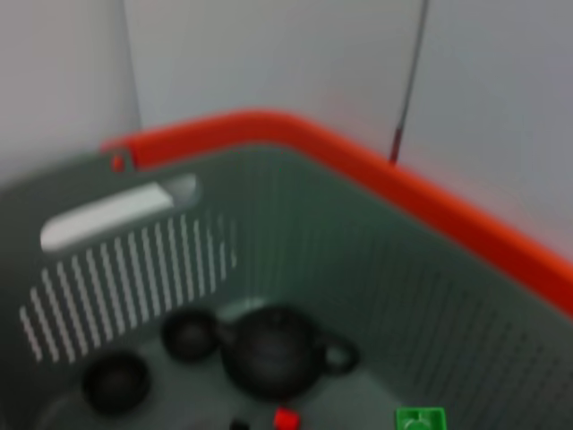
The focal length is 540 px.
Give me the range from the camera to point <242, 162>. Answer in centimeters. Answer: Approx. 40.6cm
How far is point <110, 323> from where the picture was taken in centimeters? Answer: Approx. 41.6cm
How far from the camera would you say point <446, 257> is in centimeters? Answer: Approx. 33.7cm
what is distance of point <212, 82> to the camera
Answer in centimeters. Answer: Approx. 52.6cm
